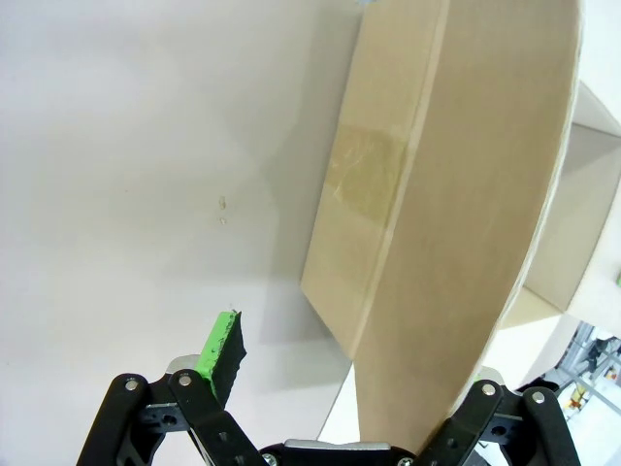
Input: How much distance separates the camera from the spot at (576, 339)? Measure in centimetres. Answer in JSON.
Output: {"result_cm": 124}
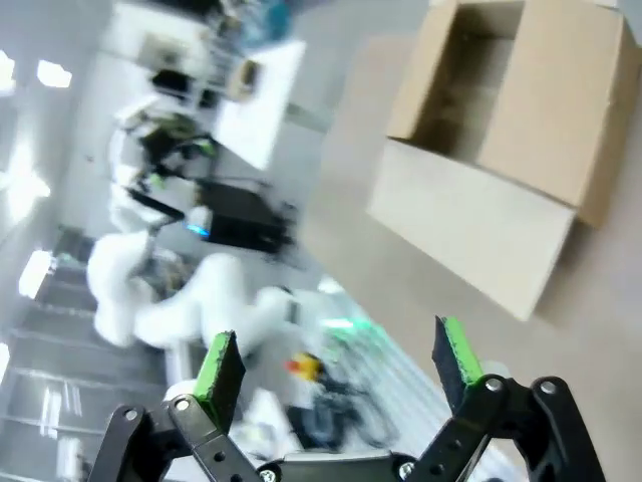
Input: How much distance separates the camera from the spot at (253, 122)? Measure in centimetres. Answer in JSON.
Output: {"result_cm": 171}
